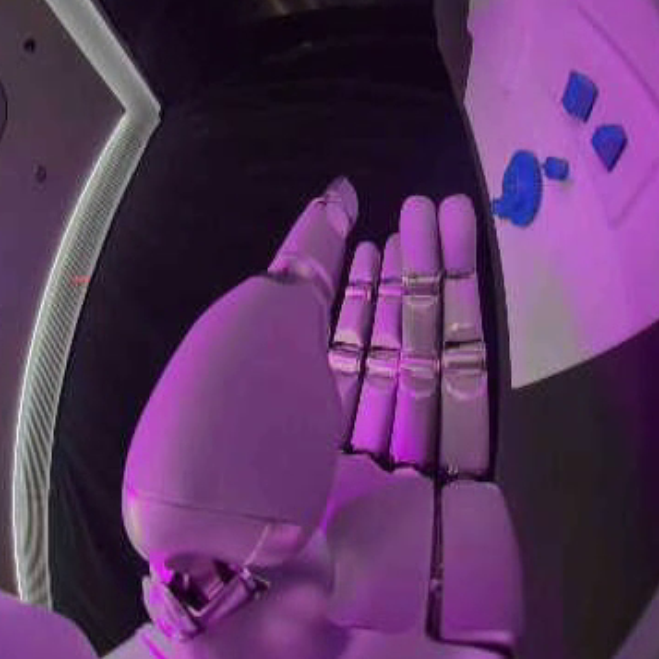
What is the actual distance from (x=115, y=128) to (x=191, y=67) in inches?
25.15

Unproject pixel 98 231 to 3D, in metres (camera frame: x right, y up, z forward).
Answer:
(-1.442, 0.475, 1.081)

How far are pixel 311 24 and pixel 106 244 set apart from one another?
157.1cm

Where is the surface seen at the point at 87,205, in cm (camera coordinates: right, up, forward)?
(-149.1, 59.8, 99.4)

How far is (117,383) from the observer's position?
83.3cm

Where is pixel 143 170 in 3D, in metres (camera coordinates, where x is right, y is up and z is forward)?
(-1.197, 0.820, 1.184)

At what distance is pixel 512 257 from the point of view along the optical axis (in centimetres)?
23.3

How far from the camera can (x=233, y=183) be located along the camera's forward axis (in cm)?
91.3

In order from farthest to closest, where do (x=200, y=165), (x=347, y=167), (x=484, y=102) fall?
(x=200, y=165), (x=347, y=167), (x=484, y=102)

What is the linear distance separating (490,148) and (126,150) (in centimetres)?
201.7

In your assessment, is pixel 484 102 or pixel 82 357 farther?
pixel 82 357

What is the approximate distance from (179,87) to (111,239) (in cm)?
105.3

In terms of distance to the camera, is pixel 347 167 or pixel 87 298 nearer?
pixel 347 167

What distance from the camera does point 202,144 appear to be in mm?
1060

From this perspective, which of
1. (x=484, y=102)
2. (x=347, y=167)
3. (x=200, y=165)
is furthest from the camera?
(x=200, y=165)

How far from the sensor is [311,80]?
98.6 centimetres

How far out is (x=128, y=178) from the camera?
1.215 m

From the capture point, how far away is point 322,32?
92.5 centimetres

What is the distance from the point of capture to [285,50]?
1.034m

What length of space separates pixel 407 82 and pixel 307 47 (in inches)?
24.58

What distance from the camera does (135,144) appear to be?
1.220 meters

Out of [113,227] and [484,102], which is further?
[113,227]

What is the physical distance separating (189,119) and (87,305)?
1139 millimetres
